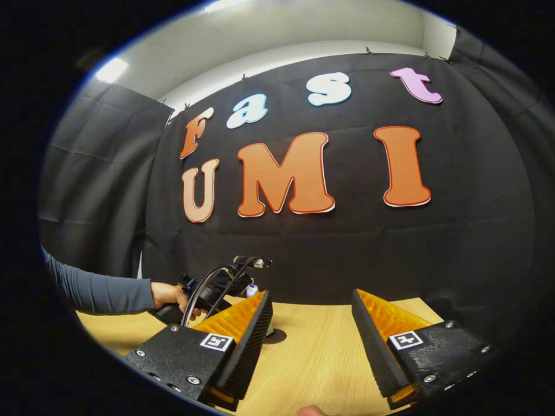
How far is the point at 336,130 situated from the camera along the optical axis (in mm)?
545

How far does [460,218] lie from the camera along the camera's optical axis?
340 mm

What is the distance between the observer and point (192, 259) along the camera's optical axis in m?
0.83

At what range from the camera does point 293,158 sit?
604 mm

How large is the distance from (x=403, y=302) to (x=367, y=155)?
1.819 feet

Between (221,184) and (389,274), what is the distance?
2.422ft

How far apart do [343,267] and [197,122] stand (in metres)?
1.16

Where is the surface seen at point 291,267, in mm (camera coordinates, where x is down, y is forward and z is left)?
(228, 593, -41)

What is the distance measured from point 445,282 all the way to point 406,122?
0.61 m

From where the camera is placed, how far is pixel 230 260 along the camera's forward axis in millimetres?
711

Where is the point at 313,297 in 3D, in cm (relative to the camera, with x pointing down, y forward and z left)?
(34.8, 55.8, -11.2)

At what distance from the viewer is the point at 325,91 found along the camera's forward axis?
0.58m

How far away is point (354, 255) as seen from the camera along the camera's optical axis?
50.2 cm

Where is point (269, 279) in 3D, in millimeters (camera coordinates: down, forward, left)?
(293, 631, 39)

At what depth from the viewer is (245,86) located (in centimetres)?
81.6

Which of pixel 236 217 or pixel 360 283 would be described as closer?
pixel 360 283

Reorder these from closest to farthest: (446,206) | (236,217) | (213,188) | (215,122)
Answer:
1. (446,206)
2. (236,217)
3. (213,188)
4. (215,122)

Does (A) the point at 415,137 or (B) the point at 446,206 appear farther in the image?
(A) the point at 415,137

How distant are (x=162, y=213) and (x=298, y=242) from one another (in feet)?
2.73

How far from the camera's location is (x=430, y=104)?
1.227 feet

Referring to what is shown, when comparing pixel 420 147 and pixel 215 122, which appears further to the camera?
pixel 215 122

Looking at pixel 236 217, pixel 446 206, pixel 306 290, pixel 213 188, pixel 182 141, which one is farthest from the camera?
pixel 182 141

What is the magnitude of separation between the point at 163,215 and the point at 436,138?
1317 millimetres
